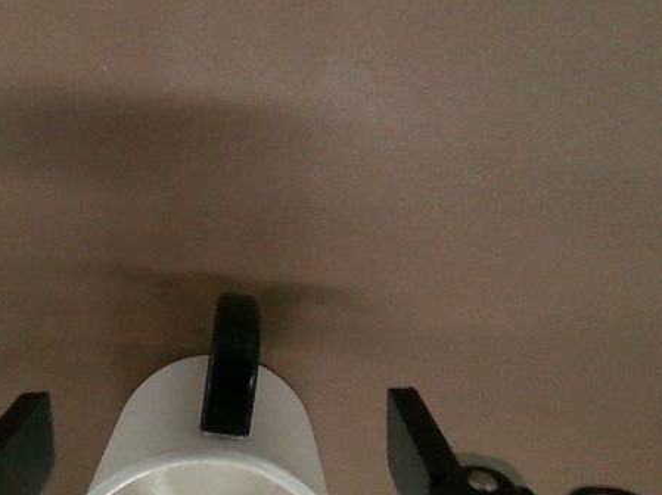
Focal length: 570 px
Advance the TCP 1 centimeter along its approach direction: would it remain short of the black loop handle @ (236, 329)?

Yes.

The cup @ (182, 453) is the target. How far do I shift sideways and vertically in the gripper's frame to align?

Left by 1.3 centimeters and down by 2.4 centimeters.

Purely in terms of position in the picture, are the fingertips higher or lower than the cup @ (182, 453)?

Higher.

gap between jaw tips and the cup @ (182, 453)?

roughly 2.9 centimeters

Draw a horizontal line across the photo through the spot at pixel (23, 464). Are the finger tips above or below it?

Above.

